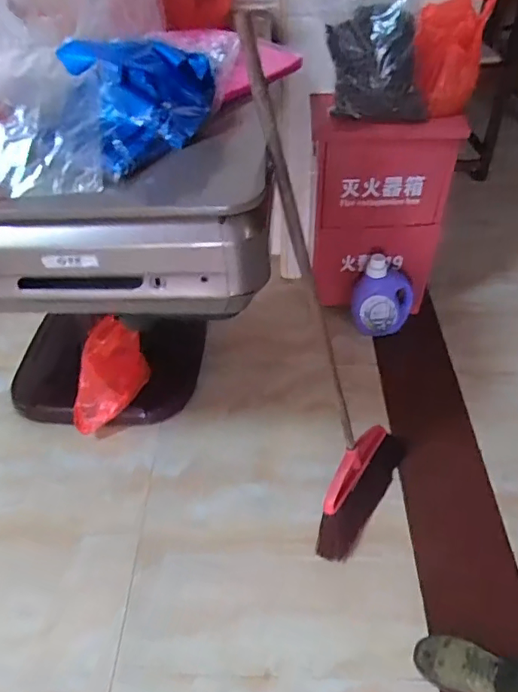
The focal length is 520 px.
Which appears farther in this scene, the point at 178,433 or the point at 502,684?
the point at 178,433

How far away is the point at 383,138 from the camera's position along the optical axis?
1.286m

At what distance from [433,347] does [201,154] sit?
1.005 m

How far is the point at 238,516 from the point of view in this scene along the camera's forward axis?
3.932 ft

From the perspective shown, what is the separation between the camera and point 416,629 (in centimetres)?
102.6

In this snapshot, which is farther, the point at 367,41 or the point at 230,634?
the point at 367,41

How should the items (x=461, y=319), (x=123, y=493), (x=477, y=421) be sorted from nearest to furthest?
(x=123, y=493), (x=477, y=421), (x=461, y=319)

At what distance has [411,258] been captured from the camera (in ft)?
5.201

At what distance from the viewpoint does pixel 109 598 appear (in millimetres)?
1098

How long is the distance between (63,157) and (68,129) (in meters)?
0.045

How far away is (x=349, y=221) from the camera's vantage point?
4.832 feet

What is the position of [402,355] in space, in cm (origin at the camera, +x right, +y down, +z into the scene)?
(42.9, 2.8, 155.2)

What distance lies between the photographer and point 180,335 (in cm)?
149.0

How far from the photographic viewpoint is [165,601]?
1.048 metres

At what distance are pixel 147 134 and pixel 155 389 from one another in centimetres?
87.4

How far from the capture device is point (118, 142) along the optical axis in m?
0.728

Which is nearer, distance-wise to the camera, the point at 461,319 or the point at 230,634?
the point at 230,634

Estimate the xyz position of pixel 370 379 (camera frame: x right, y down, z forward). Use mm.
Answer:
(320, 97, 1497)

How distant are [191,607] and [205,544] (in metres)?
0.135

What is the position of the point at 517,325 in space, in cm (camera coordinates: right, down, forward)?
(81.6, -6.5, 163.7)

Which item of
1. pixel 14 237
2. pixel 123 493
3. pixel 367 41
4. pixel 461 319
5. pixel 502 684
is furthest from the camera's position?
pixel 461 319

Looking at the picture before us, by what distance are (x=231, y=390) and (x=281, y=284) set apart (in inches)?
16.03

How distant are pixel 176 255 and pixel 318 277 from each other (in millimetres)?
921
